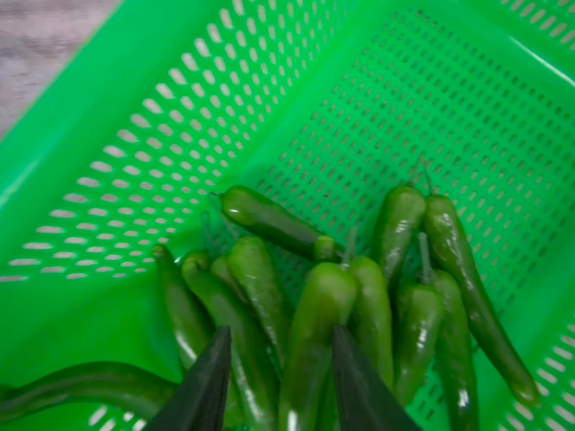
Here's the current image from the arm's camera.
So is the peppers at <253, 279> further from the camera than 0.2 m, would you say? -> No.
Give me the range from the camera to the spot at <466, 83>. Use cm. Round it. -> 17 cm from the camera.
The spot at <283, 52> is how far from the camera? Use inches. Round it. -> About 5 in.
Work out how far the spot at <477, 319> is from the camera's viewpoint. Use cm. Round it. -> 13 cm or so.
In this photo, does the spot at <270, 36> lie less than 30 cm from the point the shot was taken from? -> Yes.
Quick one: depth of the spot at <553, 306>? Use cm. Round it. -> Close to 15 cm.
